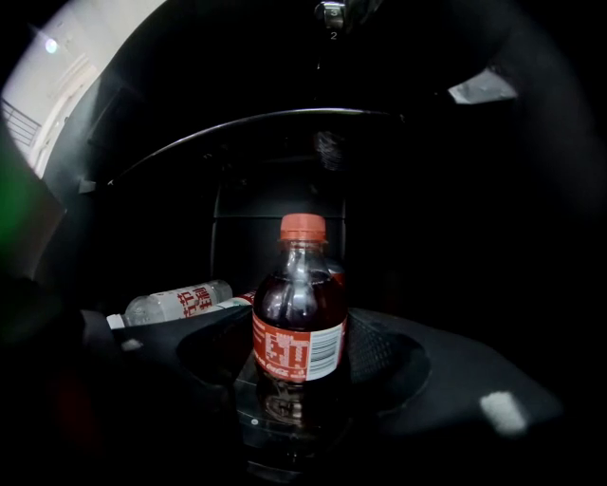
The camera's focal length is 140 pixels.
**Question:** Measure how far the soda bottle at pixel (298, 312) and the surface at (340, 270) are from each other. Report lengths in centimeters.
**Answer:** 15.6 centimetres.

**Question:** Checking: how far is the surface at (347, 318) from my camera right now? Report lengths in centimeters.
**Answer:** 8.0 centimetres.

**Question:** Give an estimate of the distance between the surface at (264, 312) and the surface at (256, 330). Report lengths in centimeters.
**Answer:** 1.4 centimetres.

